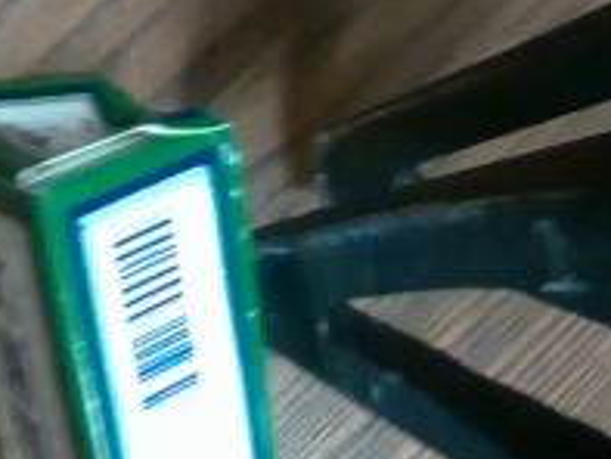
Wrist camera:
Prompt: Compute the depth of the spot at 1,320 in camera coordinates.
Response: around 4.6in

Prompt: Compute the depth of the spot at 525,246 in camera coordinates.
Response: around 4.1in

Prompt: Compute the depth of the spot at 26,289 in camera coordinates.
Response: around 4.3in

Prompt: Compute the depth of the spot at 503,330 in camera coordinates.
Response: around 8.3in

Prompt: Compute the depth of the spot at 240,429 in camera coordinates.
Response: around 4.9in

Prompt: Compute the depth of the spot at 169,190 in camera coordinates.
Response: around 4.3in

